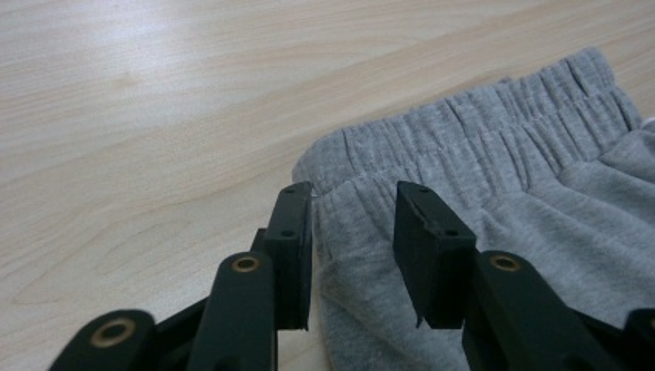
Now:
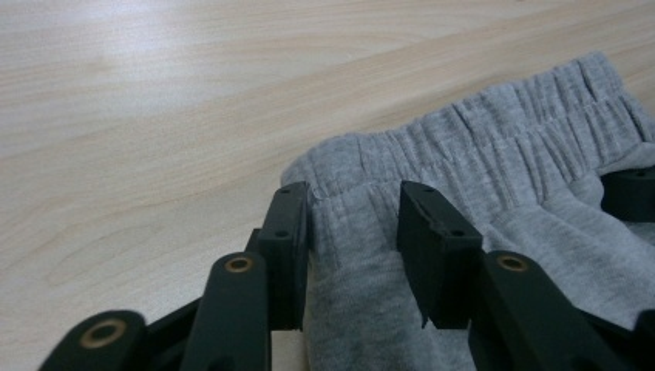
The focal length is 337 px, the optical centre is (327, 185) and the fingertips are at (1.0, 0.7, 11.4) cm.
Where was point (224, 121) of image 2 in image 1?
[240, 125]
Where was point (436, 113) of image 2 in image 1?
[431, 105]
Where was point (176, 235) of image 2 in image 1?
[204, 228]
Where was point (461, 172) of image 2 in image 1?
[455, 160]
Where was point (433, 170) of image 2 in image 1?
[429, 158]
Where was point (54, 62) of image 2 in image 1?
[88, 80]
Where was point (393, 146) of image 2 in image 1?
[390, 133]
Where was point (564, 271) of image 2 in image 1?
[546, 248]
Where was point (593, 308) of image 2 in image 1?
[575, 280]
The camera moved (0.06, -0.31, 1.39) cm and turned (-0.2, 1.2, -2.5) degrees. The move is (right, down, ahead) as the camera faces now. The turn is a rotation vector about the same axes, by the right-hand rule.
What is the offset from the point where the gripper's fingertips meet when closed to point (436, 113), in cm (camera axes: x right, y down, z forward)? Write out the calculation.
In image 1: (431, 105)
Lens distortion: small
Corrected for the turn = (431, 105) rotated by (0.2, -1.2, 2.5) degrees = (427, 109)
Parallax in x = 427 - 436 = -9 px, too small to triangulate
Depth by eye ≈ 13.8 cm
Right of the camera = (x - centre x) * depth / focal length = (436 - 327) * 13.8 / 337 = 4.5 cm
Down from the camera = (y - centre y) * depth / focal length = (113 - 185) * 13.8 / 337 = -2.9 cm
Offset = (right, down, depth) - fingertips = (4.5, -2.9, 13.8) - (1.0, 0.7, 11.4) = (3.5, -3.6, 2.4) cm
Would closing now pinch that exact spot? no
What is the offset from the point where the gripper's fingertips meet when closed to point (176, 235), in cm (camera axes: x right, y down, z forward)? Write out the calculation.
In image 1: (204, 228)
Lens distortion: small
Corrected for the turn = (204, 228) rotated by (0.2, -1.2, 2.5) degrees = (194, 222)
Parallax in x = 194 - 176 = 18 px
Pixels from centre = 194 - 327 = -133 px
Depth = (focal length * move right - pixels from centre * move ahead) / parallax = (337 * 0.06 - (-133) * 1.39) / 18 = (20.22 - (-184.87)) / 18 = 205.09 / 18 = 11.4 cm
Right of the camera = (x - centre x) * depth / focal length = (176 - 327) * 11.4 / 337 = -5.1 cm
Down from the camera = (y - centre y) * depth / focal length = (235 - 185) * 11.4 / 337 = 1.7 cm
Offset = (right, down, depth) - fingertips = (-5.1, 1.7, 11.4) - (1.0, 0.7, 11.4) = (-6.1, 1.0, 0.0) cm
Would closing now pinch that exact spot? no
